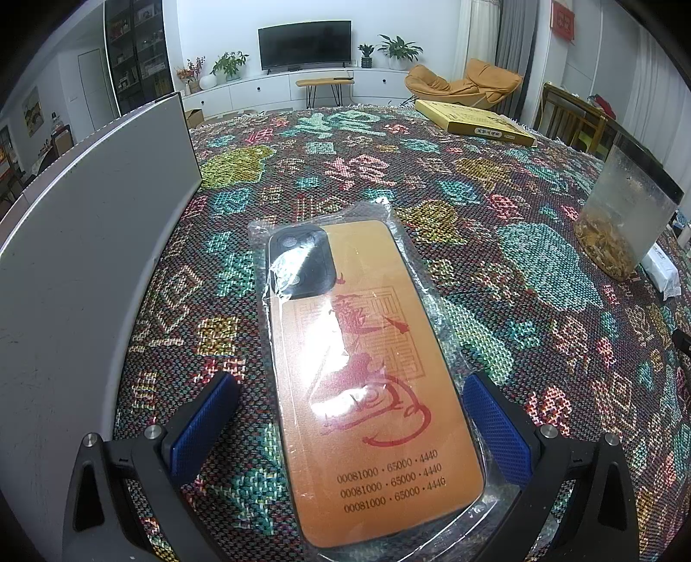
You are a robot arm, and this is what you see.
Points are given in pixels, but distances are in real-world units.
Straight-line distance, the point at 270,258 to the point at 369,474? -> They're about 4.9 inches apart.
Depth to the point at 343,521, please. -> Close to 2.8 inches.
Compared to the point at 369,474, how much farther from the lens is the point at 270,258? -> Roughly 2.7 inches farther from the camera.
